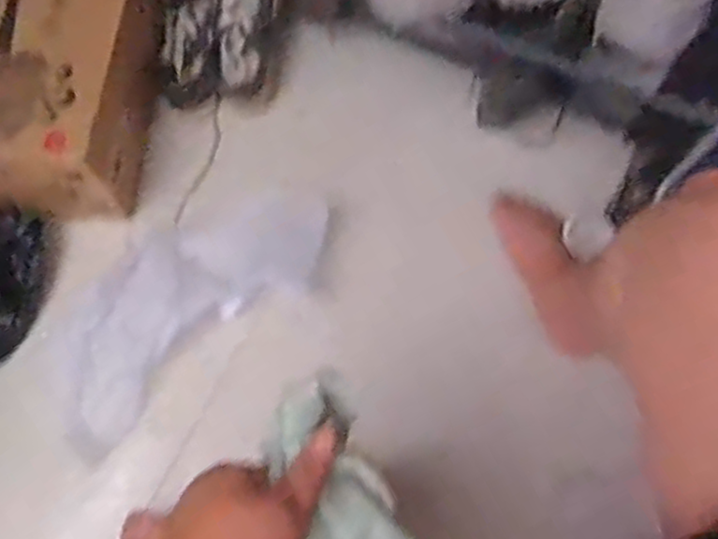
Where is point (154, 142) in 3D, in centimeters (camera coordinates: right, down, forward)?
(-27.6, -17.0, 95.8)

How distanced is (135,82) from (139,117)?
0.045 meters

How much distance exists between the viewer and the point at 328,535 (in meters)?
0.411

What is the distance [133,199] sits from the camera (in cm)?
91.6

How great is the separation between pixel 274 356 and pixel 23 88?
428 mm

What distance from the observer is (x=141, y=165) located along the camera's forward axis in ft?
3.087

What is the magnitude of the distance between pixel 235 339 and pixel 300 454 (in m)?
0.480

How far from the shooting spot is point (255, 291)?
0.902 m

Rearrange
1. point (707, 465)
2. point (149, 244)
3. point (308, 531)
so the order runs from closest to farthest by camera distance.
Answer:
point (308, 531) → point (707, 465) → point (149, 244)

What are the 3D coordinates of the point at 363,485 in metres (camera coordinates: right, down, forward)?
(0.002, 0.127, 0.438)

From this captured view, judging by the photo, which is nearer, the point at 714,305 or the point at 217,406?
the point at 714,305

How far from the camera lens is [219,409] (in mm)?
867

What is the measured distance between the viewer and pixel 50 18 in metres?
0.811

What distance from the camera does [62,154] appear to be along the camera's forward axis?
0.806 m

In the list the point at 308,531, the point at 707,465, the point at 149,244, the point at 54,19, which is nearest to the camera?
the point at 308,531

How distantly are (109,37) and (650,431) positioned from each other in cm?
75.4

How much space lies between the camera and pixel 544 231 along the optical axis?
876 millimetres

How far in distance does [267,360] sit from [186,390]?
0.337 ft

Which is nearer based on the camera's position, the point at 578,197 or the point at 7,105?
the point at 7,105

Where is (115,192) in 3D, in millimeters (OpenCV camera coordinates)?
(-298, -94, 869)

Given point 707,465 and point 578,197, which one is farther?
point 578,197

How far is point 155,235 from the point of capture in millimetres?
920

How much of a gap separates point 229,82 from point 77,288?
336 millimetres
